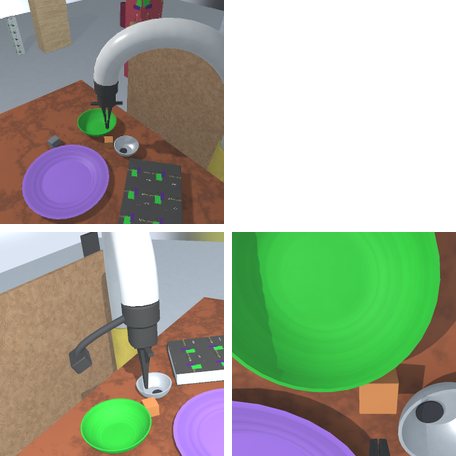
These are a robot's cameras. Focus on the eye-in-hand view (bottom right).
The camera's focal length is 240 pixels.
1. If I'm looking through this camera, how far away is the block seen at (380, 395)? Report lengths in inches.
Approximately 7 in
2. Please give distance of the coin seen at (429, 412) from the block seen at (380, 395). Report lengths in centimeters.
Approximately 7 cm
